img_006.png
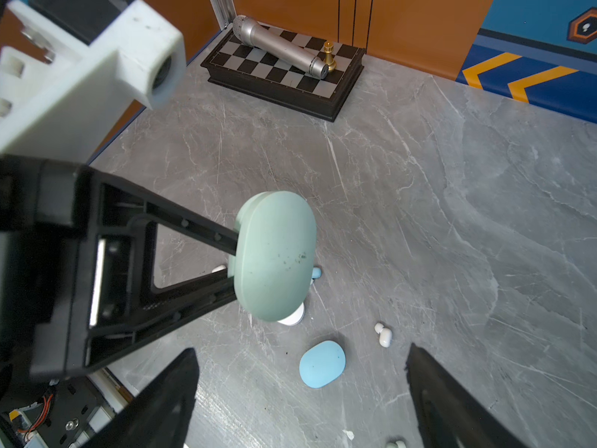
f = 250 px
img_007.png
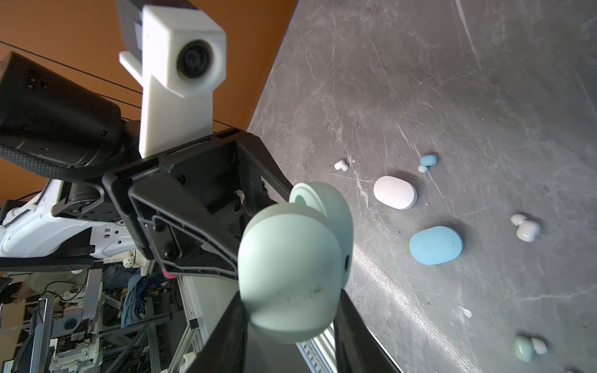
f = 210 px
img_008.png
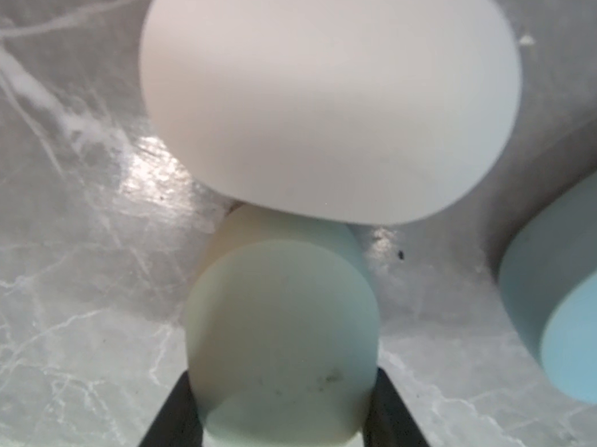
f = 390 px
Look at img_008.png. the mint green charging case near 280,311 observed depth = 77mm.
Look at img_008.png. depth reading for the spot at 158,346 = 116mm.
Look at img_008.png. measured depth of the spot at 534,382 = 126mm.
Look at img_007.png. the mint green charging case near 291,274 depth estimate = 73mm.
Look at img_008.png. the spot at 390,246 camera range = 101mm.
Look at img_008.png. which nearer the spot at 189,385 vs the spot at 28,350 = The spot at 189,385.
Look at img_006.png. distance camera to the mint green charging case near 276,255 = 117mm.
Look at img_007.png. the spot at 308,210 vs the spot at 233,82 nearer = The spot at 308,210.
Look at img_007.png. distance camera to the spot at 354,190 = 382mm.
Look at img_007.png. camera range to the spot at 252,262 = 74mm.
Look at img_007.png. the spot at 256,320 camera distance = 78mm.
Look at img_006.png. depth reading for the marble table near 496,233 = 365mm.
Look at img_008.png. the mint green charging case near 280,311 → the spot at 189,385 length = 30mm.
